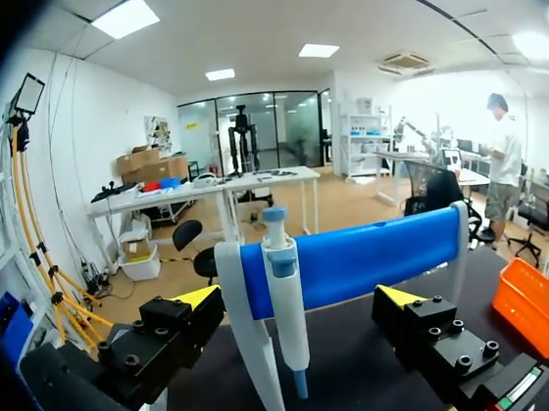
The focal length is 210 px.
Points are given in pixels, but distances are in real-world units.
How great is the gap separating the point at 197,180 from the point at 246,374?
160.6 centimetres

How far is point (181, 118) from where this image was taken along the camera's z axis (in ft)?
16.728

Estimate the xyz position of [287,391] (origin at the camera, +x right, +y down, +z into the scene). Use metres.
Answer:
(0.011, 0.294, 0.230)

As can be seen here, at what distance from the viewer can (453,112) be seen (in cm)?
331.5

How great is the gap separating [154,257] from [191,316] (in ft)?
6.708

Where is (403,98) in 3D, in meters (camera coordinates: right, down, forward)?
(3.110, -2.741, 3.949)

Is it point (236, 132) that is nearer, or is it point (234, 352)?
point (234, 352)

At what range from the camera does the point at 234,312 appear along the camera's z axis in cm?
15.9

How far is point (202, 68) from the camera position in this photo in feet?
10.738

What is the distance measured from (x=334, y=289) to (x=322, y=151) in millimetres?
5884

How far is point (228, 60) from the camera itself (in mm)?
3076

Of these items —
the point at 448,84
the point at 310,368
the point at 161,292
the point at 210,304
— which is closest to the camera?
the point at 210,304

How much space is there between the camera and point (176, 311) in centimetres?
6.9

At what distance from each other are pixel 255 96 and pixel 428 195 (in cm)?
523.9

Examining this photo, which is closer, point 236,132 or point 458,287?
point 458,287

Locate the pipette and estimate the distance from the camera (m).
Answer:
(286,266), 0.134 m

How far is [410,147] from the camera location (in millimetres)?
2870

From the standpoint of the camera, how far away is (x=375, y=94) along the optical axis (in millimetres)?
3953
